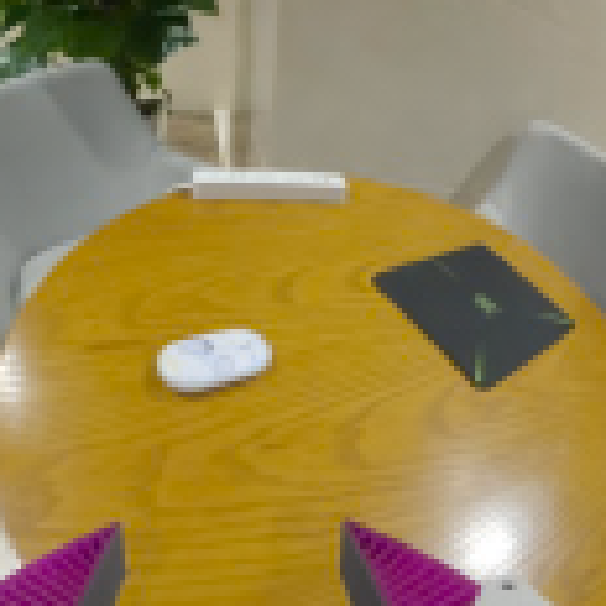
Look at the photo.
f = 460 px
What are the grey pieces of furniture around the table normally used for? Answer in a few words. Sitting on
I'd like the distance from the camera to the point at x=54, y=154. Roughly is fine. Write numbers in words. One hundred one centimetres
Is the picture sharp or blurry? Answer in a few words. Blurry and low in detail
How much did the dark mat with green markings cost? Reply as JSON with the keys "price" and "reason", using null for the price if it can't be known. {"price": null, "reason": "The photo doesn't show what the mat cost, so I can't tell."}
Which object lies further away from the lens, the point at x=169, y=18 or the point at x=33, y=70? The point at x=169, y=18
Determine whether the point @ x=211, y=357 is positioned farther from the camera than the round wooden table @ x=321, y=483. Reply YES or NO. YES
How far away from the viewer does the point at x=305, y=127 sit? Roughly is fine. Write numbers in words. One hundred ten centimetres
